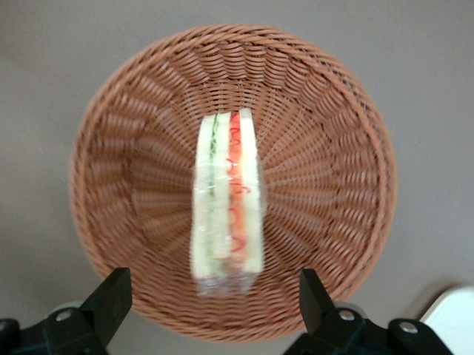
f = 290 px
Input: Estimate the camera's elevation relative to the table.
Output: About 0.306 m
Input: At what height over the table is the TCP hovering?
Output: About 0.154 m
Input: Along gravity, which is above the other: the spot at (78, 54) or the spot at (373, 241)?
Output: The spot at (373, 241)
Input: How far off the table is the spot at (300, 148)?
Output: About 0.017 m
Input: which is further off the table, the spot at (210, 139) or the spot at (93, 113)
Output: The spot at (210, 139)
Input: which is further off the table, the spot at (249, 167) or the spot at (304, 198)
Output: The spot at (249, 167)
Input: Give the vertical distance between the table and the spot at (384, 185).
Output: About 0.060 m
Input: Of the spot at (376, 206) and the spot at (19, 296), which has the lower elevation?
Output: The spot at (19, 296)
